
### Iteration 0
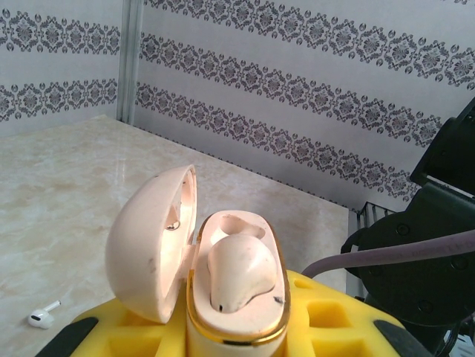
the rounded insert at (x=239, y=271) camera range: 59 millimetres
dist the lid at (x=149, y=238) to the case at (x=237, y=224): 39 millimetres
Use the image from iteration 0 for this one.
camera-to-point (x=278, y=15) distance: 652 millimetres
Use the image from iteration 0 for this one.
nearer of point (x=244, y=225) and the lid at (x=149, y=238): the lid at (x=149, y=238)

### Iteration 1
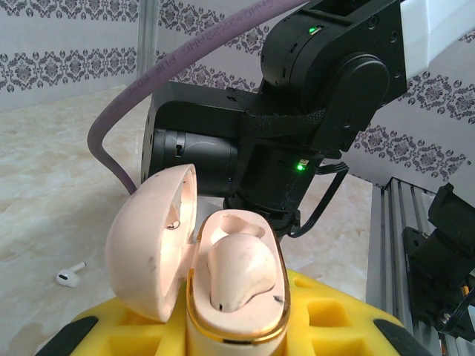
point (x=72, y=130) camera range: 555 millimetres
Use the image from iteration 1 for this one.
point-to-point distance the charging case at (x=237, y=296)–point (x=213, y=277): 7 millimetres
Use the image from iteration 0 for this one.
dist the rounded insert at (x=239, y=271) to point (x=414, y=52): 700 millimetres
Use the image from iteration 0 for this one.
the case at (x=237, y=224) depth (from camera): 93 millimetres
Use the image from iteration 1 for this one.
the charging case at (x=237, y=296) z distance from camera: 57 millimetres
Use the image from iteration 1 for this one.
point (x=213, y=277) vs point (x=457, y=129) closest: point (x=213, y=277)
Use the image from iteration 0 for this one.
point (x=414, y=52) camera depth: 585 millimetres
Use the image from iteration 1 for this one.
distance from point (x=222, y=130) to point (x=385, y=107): 593 millimetres
